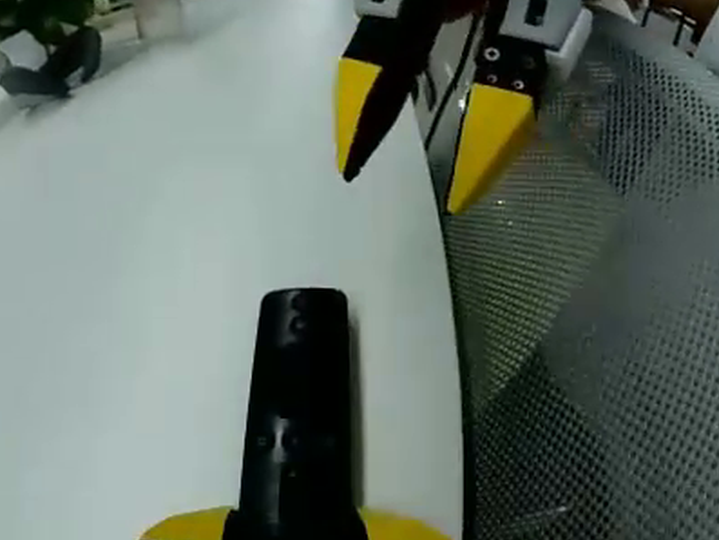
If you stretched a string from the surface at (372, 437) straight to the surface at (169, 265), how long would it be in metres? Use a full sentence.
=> The surface at (169, 265) lies at a distance from the surface at (372, 437) of about 0.142 m.
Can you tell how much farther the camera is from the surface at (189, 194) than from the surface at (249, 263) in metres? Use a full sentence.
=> Compared with the surface at (249, 263), the surface at (189, 194) is farther from the lens by 0.036 m.
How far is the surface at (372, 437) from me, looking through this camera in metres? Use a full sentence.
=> From where the picture was taken, the surface at (372, 437) is about 0.148 m away.
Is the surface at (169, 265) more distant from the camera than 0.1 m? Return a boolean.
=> True
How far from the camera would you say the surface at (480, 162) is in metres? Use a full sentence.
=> The distance from the camera to the surface at (480, 162) is 0.129 m.
